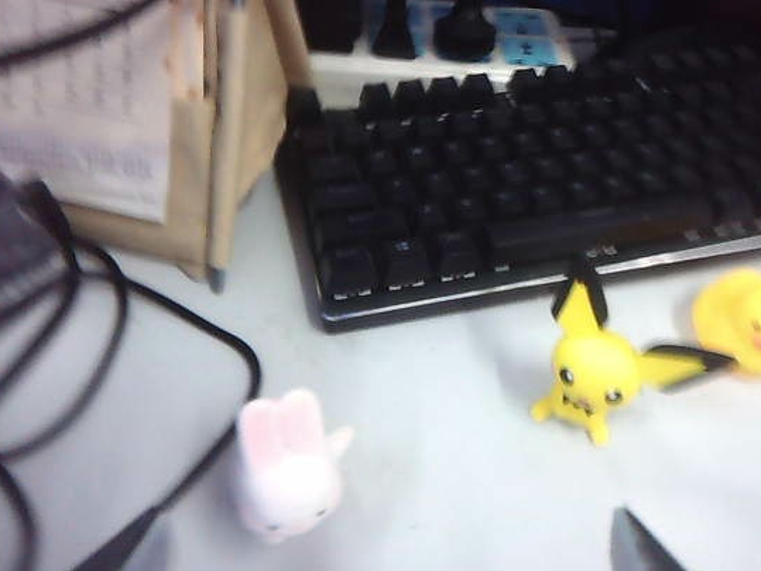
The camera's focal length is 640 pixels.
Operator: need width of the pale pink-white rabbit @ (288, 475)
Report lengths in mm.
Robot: about 27 mm
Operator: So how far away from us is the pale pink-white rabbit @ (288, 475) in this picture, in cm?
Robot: about 17.3 cm
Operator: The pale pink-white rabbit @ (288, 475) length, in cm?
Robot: about 4.1 cm
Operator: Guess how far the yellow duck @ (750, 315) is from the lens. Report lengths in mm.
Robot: about 265 mm
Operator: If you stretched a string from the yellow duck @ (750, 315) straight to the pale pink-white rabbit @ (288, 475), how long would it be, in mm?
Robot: about 194 mm
